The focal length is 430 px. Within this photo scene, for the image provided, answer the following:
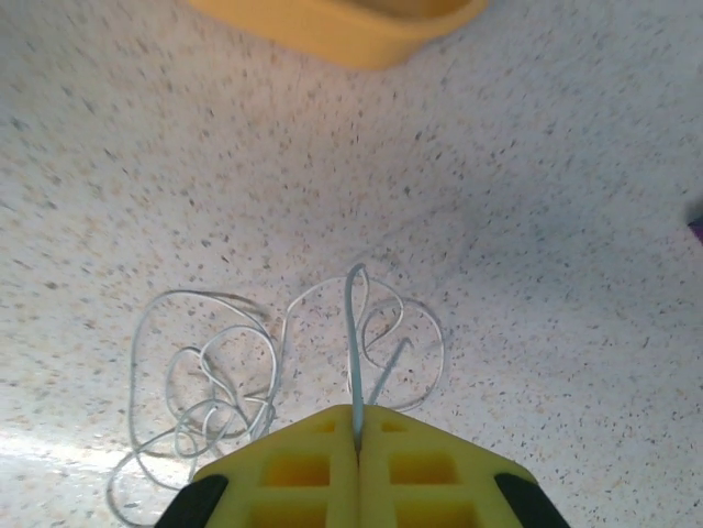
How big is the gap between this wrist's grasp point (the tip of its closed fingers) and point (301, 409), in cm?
14.0

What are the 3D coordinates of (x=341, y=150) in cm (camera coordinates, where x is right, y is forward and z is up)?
(-0.6, 23.0, 6.3)

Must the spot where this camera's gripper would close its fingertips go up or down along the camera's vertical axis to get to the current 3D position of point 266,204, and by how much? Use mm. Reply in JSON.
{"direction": "up", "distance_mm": 67}

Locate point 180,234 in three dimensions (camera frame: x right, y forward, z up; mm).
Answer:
(-84, 210, 16)

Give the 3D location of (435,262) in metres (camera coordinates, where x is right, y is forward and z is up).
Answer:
(0.046, 0.243, 0.003)

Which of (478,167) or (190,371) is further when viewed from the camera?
(478,167)

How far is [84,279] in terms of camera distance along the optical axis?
199 mm

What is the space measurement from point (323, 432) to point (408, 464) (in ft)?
0.05

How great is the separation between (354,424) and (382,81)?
0.671 ft

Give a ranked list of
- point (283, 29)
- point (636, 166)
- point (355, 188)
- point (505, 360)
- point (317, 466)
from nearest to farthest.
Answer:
point (317, 466)
point (283, 29)
point (355, 188)
point (505, 360)
point (636, 166)

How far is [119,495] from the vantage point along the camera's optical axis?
202mm

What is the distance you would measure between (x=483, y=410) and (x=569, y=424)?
61 millimetres

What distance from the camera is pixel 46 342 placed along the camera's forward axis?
19.5 cm

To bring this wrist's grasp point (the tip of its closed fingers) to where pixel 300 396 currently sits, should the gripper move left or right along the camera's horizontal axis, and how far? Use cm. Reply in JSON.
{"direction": "left", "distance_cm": 2.9}

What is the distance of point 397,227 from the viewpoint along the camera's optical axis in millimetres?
238

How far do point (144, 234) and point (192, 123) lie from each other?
5.9cm

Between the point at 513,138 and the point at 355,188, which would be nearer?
the point at 355,188

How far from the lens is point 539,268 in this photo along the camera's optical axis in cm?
26.0

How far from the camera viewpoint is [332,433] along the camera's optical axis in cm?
7.6

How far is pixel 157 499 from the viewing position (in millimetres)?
206

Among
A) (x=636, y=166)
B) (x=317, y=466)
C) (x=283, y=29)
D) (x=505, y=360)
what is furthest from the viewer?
(x=636, y=166)

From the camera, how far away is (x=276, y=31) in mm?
196

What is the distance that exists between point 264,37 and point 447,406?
222 mm

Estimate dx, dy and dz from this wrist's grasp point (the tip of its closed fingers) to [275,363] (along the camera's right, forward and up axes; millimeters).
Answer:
(-40, 121, -13)

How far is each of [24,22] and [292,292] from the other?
0.17 metres

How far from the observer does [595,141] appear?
10.66 inches

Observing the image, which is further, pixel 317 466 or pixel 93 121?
pixel 93 121
